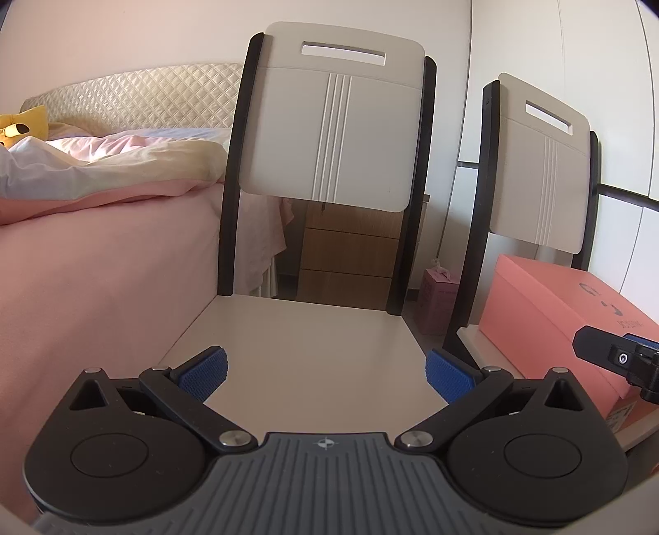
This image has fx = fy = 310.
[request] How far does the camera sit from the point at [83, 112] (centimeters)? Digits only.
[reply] 101.7
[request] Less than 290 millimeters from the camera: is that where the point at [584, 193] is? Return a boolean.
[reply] False
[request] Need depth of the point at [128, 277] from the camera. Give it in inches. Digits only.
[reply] 9.8
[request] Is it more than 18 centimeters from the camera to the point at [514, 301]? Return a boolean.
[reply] True
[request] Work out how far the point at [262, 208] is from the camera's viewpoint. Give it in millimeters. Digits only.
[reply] 804
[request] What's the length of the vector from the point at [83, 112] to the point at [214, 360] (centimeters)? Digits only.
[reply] 169.8
